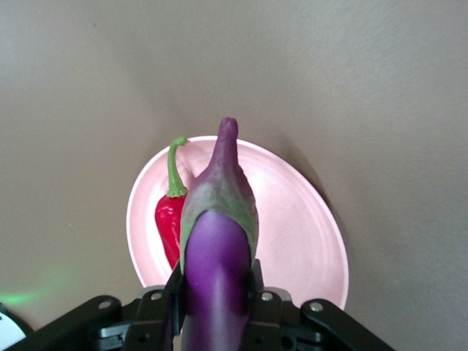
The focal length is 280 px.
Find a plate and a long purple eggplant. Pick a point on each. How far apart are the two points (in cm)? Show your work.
Plate: at (301, 252), depth ≈ 22.4 cm
Long purple eggplant: at (220, 219), depth ≈ 12.9 cm
Gap in the image plane ≈ 7.1 cm
Depth gap = 22.4 - 12.9 = 9.5 cm
Straight-line distance = sqrt(gap in the image plane^2 + depth gap^2) = sqrt(7.1^2 + 9.5^2) = 11.9 cm
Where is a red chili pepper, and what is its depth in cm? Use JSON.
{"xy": [168, 213], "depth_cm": 22.5}
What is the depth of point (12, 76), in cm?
32.8
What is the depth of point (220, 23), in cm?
21.4
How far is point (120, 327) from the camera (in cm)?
10.5
